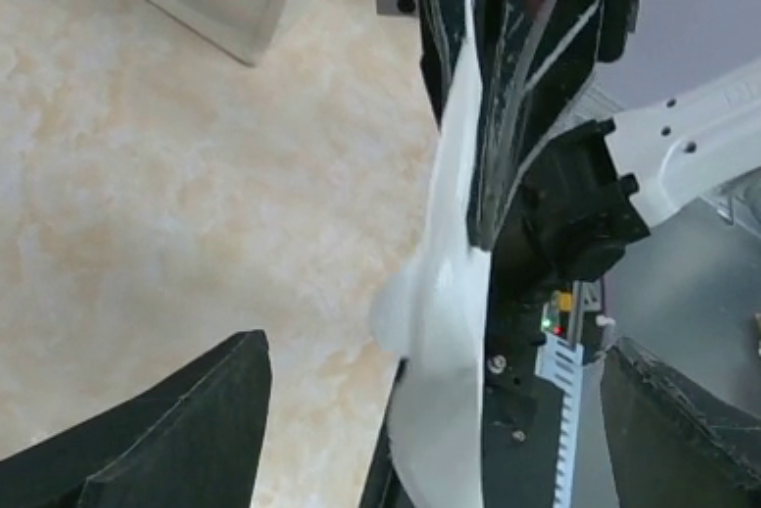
**Question:** Could you estimate how far the white paper-like sheet at x=430, y=310 is from the camera? Roughly is fine.
**Answer:** roughly 5 inches

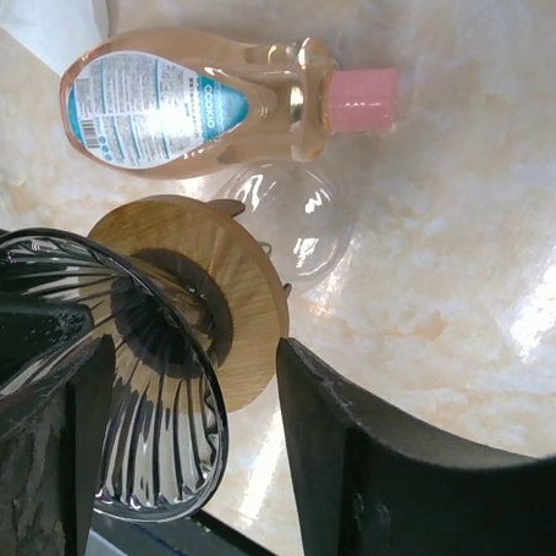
**Question:** Could you estimate how far the round wooden collar at x=181, y=225 is from the camera? Roughly is fine.
**Answer:** roughly 7 inches

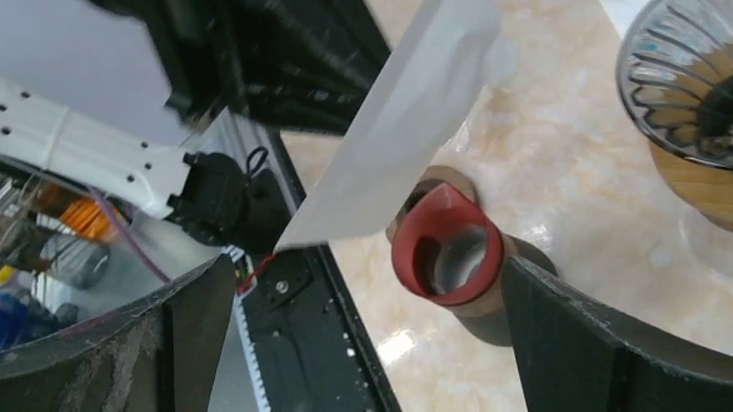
**Question:** Could you estimate how far the white paper-like sheet at x=453, y=51 is from the camera? Roughly is fine.
**Answer:** roughly 6 inches

